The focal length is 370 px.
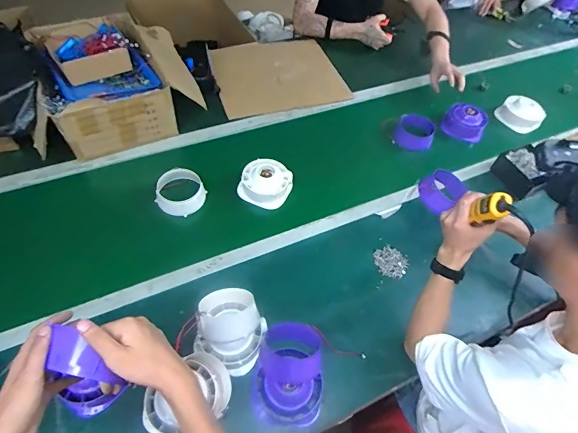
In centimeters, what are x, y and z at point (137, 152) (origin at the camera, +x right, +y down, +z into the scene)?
(-44.5, -19.0, 108.5)

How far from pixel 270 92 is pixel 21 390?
109.7 cm

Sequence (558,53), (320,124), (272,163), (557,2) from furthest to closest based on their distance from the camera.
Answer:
(557,2), (558,53), (320,124), (272,163)

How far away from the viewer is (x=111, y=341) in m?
0.417

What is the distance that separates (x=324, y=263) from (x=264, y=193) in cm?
24.4

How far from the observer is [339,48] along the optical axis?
4.909 ft

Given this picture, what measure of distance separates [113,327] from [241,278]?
0.444 meters

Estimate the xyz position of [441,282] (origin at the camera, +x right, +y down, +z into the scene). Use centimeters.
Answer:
(29.6, 12.9, 71.8)

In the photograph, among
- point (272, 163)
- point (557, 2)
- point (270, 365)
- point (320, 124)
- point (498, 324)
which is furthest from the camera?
point (557, 2)

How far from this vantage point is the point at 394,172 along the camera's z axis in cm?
124.0

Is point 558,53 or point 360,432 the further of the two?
point 558,53

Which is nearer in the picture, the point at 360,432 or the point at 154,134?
the point at 154,134

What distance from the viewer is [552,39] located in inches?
64.69

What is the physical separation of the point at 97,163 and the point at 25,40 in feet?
1.287

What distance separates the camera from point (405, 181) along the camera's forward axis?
126.3 cm

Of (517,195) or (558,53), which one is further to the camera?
(558,53)

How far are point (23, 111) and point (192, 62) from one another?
526mm

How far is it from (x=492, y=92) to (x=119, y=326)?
1492mm

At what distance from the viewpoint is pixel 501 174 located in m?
1.125

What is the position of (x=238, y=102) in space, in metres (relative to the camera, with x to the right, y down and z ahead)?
(-0.167, -0.381, 1.231)

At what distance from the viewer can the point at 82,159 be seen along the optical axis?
103.2 centimetres

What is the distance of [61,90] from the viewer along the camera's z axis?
1.011 metres

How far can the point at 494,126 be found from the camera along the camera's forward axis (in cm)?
135.2
